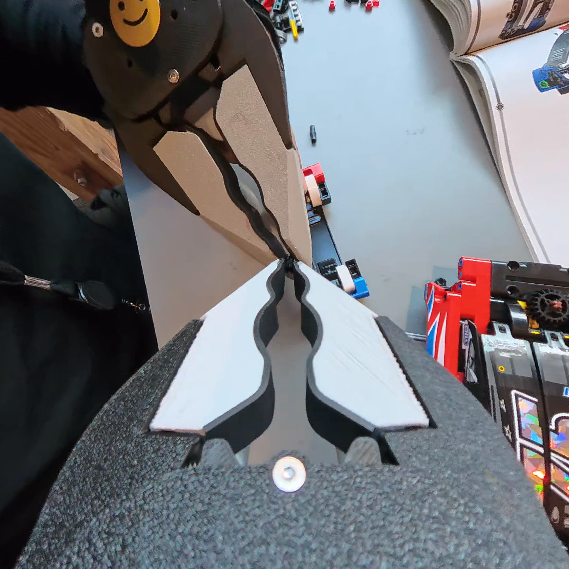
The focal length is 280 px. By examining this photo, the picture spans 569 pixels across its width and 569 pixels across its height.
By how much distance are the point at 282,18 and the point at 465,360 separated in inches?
14.59

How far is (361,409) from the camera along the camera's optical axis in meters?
0.066

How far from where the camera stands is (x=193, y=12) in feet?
0.420

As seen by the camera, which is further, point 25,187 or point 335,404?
point 25,187

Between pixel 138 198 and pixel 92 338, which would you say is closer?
pixel 92 338

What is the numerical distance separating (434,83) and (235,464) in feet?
1.117

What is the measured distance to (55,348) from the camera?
0.218 m

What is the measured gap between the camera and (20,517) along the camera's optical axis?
20.9cm

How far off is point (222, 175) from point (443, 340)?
0.156 meters

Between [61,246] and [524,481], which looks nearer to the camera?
[524,481]

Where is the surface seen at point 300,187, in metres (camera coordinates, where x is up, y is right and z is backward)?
(0.049, 0.008, -0.147)

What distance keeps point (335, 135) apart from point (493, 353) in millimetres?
223

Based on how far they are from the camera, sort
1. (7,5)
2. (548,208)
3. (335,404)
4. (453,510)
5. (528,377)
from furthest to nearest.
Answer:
(7,5) > (548,208) > (528,377) > (335,404) > (453,510)

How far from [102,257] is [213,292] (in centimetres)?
12.3

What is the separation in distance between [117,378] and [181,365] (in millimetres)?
219

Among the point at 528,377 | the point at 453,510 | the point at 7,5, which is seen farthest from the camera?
the point at 7,5

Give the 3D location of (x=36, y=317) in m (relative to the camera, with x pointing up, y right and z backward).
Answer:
(-0.025, -0.182, -0.212)

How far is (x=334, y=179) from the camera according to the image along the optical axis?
0.258m

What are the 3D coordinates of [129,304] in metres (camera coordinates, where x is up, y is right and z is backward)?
(-0.020, -0.147, -0.273)

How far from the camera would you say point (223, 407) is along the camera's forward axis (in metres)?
0.067

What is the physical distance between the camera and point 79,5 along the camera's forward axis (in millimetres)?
241

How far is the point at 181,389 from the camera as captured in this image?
0.234ft

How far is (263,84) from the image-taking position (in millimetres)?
133
